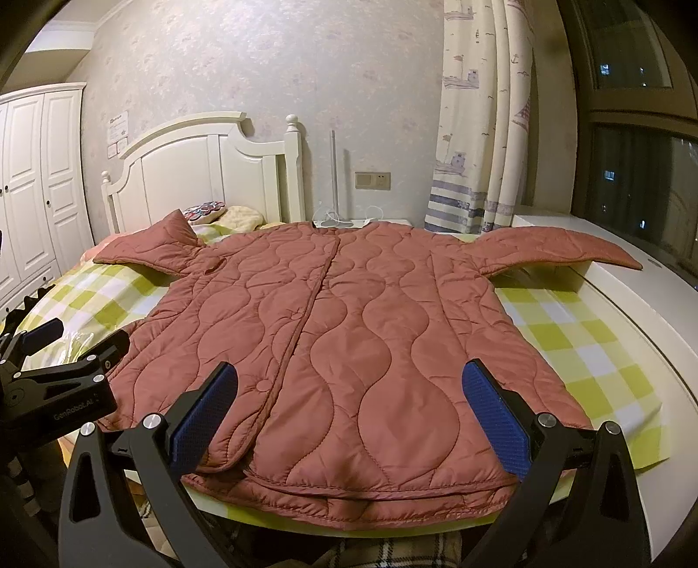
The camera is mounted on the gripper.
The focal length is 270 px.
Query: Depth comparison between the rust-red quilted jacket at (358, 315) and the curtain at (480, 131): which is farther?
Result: For the rust-red quilted jacket at (358, 315) versus the curtain at (480, 131), the deeper object is the curtain.
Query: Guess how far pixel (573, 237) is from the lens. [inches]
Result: The range from the camera to pixel (573, 237) is 14.4 in.
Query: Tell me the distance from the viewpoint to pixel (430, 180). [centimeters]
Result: Pixel (430, 180) sits 124.7 cm from the camera.
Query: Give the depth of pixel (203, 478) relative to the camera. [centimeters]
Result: From the lens, pixel (203, 478) is about 14.1 cm away.
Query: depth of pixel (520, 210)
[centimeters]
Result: In this image, the depth of pixel (520, 210) is roughly 67.1 cm.
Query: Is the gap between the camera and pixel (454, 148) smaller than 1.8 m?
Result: Yes.
